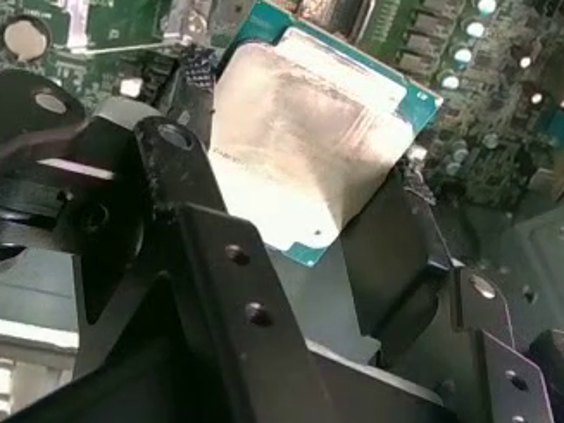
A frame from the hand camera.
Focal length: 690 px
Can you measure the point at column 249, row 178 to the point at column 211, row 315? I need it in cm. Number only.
7.6
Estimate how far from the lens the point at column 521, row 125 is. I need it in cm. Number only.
36.0
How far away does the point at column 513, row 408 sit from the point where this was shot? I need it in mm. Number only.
89
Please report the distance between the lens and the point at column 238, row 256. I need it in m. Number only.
0.088
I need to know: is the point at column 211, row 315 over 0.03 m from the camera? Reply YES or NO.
YES.
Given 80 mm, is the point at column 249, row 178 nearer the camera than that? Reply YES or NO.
NO.
